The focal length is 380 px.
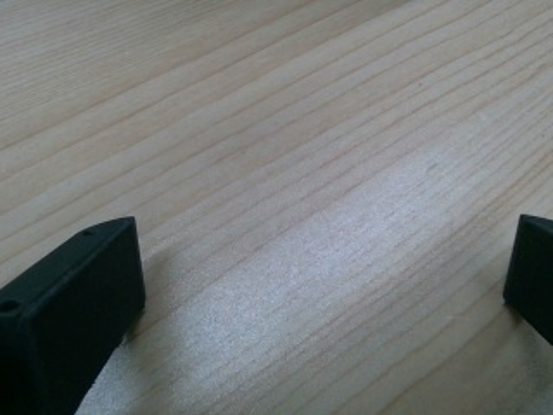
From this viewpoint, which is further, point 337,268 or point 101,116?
point 101,116

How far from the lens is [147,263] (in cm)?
11.8

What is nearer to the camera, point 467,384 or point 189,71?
point 467,384

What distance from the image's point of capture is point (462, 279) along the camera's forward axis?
116 mm

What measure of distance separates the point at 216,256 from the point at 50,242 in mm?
53

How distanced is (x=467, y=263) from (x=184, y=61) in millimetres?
133

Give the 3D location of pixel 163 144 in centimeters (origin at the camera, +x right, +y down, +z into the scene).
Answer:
(-4.1, -2.3, 13.8)

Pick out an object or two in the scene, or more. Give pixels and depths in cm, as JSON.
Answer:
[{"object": "table", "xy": [280, 130], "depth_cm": 14.1}]

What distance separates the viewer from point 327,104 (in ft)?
0.482

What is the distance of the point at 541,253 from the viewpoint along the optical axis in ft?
0.266

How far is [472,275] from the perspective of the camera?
0.382 feet

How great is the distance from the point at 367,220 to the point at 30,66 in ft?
0.494

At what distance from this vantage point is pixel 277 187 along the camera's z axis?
13.0cm

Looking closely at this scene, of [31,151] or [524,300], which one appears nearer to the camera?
[524,300]

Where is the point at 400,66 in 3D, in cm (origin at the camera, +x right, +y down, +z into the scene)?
(5.2, -5.9, 15.6)

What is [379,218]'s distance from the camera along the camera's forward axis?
125 mm

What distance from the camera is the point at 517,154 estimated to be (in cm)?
13.6
